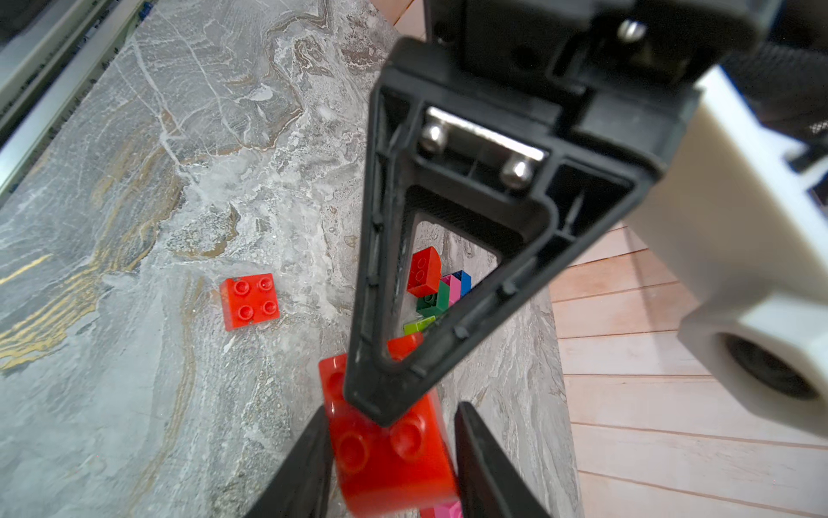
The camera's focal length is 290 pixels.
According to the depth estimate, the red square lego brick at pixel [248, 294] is 20 centimeters from the camera.
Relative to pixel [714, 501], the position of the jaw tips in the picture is higher.
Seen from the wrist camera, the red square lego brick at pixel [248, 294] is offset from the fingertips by 10 centimeters left.
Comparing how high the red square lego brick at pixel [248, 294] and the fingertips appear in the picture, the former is higher.
